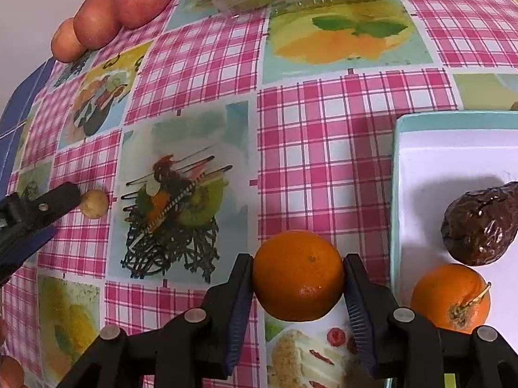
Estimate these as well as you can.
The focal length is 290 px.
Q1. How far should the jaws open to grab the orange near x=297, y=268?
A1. 34 mm

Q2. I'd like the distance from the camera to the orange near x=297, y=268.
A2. 97 mm

